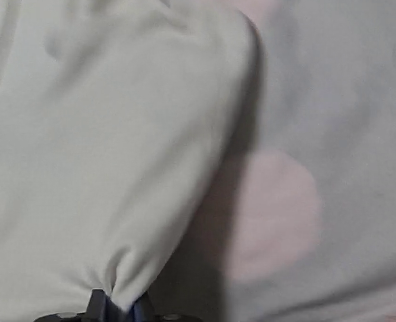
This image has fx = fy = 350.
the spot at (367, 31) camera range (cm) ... 19.5
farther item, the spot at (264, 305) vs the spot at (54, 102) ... spot at (54, 102)
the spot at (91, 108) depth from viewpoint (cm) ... 21.4
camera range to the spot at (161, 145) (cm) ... 17.0
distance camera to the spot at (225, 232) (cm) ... 19.7
